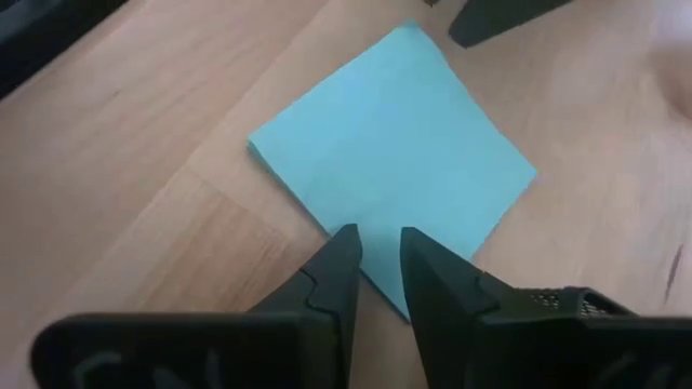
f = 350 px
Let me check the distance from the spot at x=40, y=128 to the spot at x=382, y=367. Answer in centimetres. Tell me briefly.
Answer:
The Euclidean distance from the spot at x=40, y=128 to the spot at x=382, y=367 measures 11.0 cm.
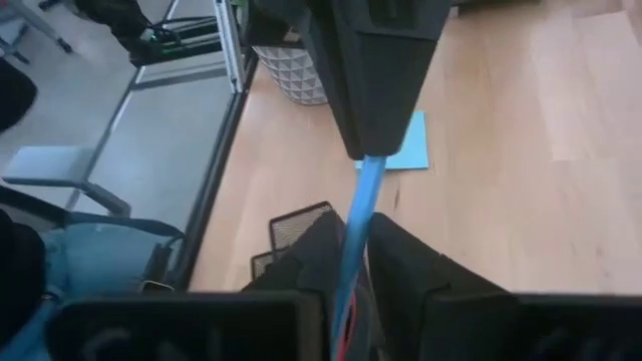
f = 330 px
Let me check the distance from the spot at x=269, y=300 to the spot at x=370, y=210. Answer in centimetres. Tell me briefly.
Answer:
The Euclidean distance from the spot at x=269, y=300 to the spot at x=370, y=210 measures 7.1 cm.
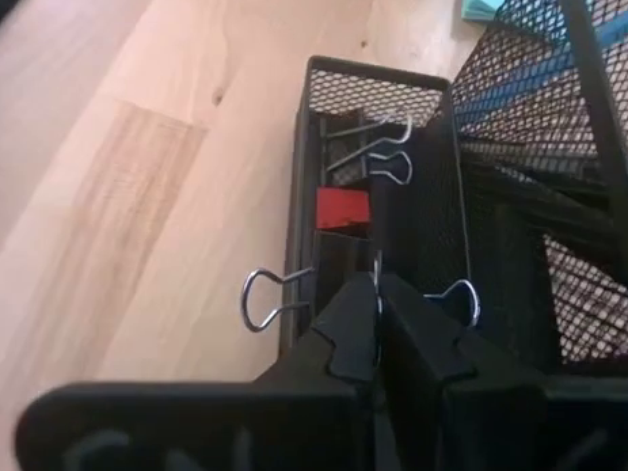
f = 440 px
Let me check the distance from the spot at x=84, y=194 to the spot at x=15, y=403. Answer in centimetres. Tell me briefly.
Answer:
The Euclidean distance from the spot at x=84, y=194 to the spot at x=15, y=403 measures 6.9 cm.
